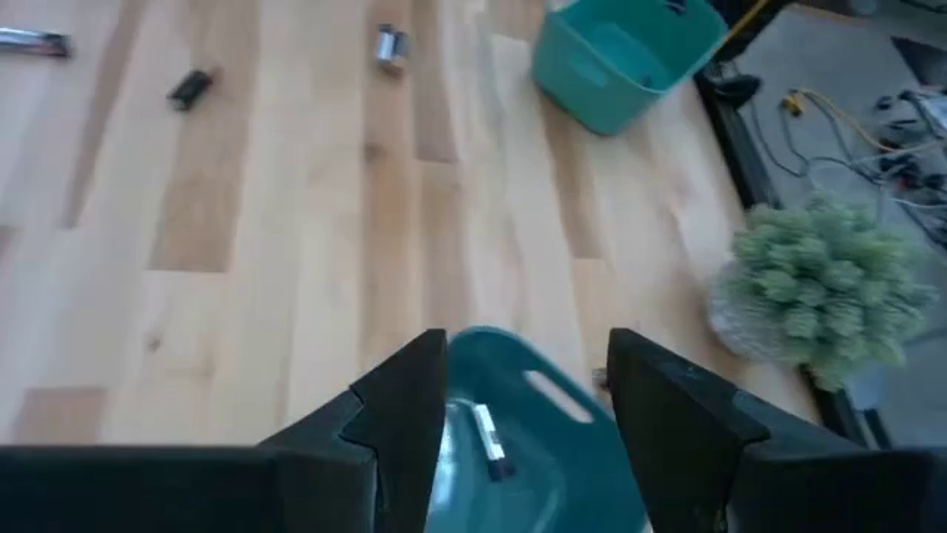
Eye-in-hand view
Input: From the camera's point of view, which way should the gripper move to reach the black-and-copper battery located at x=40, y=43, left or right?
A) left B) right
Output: A) left
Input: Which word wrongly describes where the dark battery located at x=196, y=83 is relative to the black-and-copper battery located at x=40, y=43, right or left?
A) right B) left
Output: B) left
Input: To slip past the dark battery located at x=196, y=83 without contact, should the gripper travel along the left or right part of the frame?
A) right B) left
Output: A) right
